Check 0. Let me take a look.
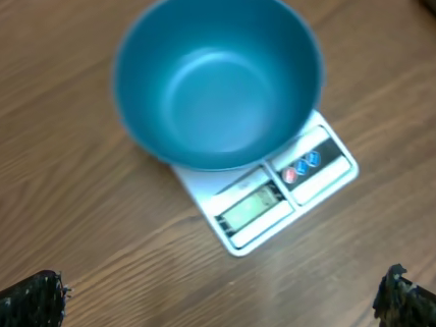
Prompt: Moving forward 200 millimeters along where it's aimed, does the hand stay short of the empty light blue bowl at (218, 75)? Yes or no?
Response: yes

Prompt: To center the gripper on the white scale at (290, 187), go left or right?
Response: Right, I think.

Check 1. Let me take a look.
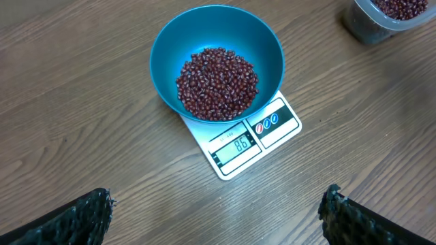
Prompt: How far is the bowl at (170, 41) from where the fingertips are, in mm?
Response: approx 265 millimeters

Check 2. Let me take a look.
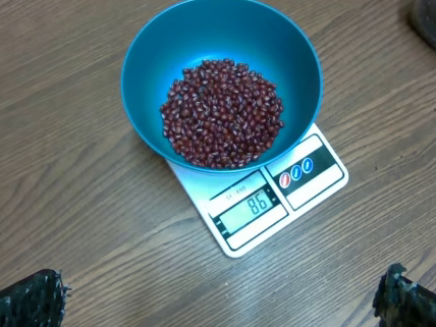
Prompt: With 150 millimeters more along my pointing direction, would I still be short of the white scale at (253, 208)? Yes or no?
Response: yes

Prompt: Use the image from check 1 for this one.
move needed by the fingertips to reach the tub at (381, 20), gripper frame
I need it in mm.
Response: Looks like 251 millimeters right, 67 millimeters up and 302 millimeters forward.

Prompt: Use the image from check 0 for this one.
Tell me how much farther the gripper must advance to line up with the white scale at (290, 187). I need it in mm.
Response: That'd be 211 millimeters.

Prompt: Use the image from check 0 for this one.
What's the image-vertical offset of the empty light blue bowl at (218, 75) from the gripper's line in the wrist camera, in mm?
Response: 13 millimeters up relative to the gripper axis.

